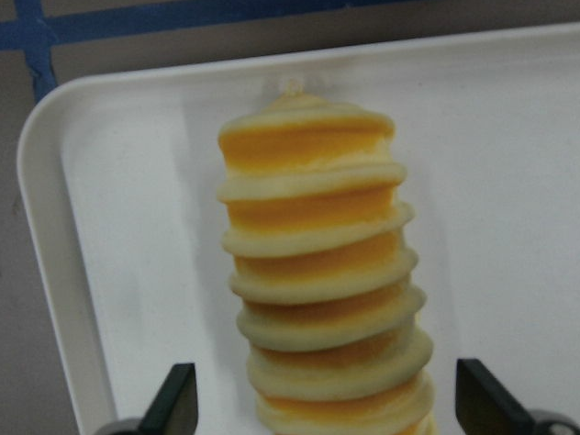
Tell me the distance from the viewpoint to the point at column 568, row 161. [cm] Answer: 16.4 centimetres
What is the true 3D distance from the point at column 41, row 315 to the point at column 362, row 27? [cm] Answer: 18.2 centimetres
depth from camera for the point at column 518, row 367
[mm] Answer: 182 millimetres
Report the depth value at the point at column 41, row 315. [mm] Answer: 190 millimetres
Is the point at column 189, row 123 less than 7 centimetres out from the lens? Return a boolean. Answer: false
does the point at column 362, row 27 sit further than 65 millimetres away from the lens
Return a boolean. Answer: true
